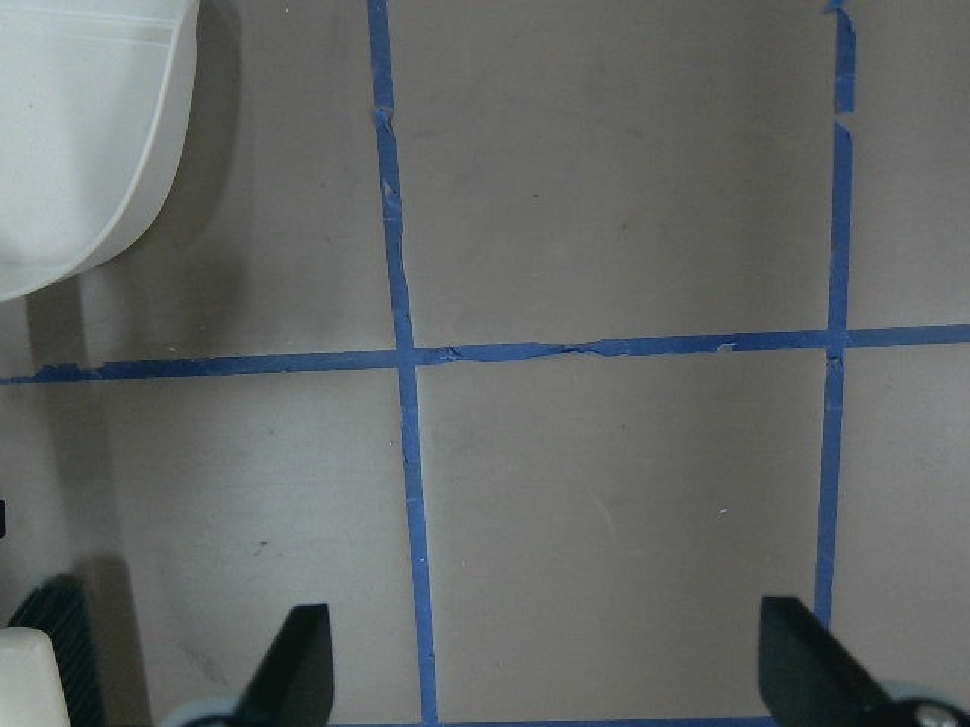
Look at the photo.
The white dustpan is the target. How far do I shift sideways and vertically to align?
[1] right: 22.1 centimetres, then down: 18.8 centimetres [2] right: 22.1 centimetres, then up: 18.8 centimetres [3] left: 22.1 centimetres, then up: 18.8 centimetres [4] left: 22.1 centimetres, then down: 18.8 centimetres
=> [3] left: 22.1 centimetres, then up: 18.8 centimetres
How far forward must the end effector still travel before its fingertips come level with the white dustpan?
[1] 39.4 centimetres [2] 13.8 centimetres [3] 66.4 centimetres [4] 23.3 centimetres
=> [4] 23.3 centimetres
